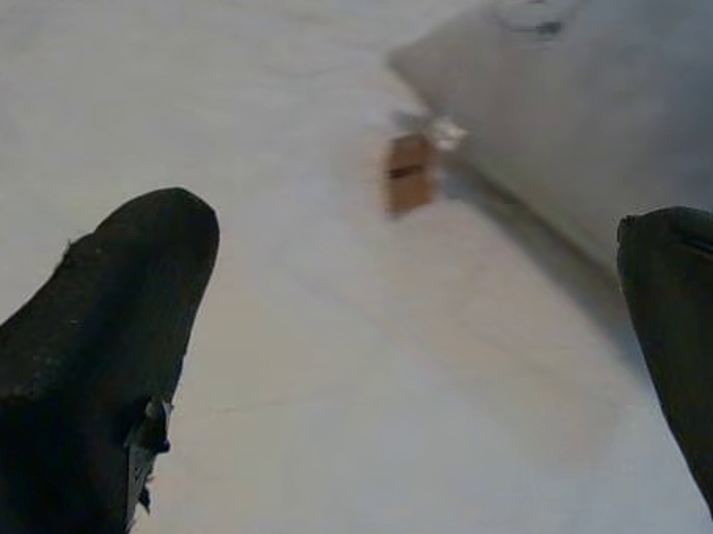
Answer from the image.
> What horizontal direction, left or right, takes the grey pillow @ <679, 65> to the tag in this picture?
Left
> In the image, to move the grey pillow @ <679, 65> to the tag, is the direction down or up?
Down
